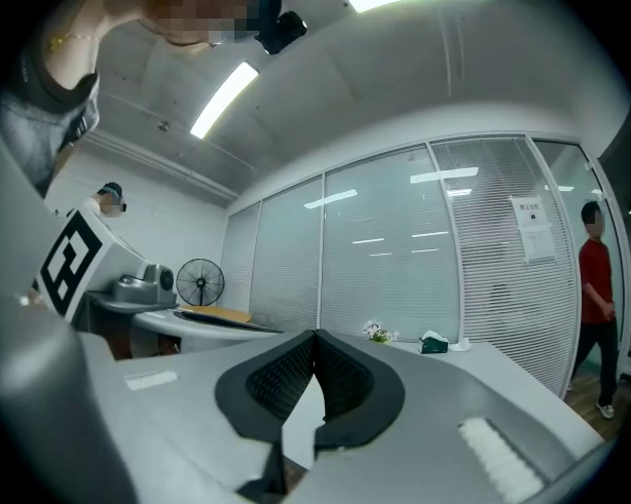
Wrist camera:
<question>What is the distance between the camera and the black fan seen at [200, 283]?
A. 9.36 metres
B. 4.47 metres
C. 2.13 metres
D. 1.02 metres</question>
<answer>C</answer>
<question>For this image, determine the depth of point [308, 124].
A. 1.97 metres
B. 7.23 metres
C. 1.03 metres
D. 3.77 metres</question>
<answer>A</answer>
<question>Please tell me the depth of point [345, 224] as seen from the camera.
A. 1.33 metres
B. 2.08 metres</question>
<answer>A</answer>
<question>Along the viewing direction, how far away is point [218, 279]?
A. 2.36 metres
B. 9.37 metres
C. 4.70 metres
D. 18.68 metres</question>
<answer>A</answer>
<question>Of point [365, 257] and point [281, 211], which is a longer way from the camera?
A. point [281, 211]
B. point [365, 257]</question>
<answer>A</answer>
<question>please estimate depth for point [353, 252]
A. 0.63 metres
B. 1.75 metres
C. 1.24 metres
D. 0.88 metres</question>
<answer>C</answer>
